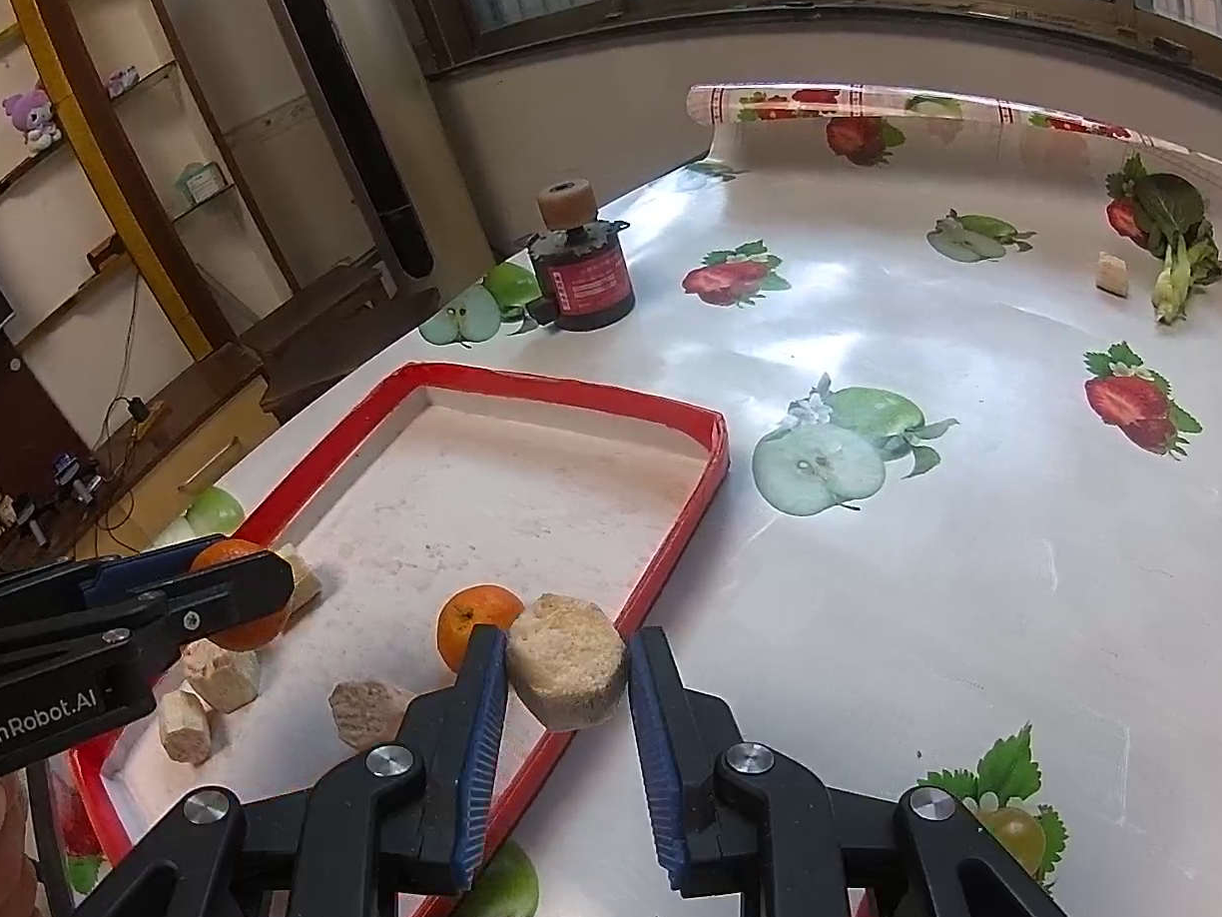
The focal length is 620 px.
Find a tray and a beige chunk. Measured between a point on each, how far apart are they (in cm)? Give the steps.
Tray: pixel (460, 475), depth ≈ 31.0 cm
Beige chunk: pixel (566, 651), depth ≈ 11.8 cm
Offset in the image plane ≈ 6.5 cm
Depth offset = 31.0 − 11.8 = 19.2 cm
Straight-line distance = √(offset in the image plane² + depth offset²) = √(6.5² + 19.2²) = 20.3 cm
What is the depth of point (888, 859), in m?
0.063
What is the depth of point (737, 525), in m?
0.244
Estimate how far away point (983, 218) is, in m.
0.363
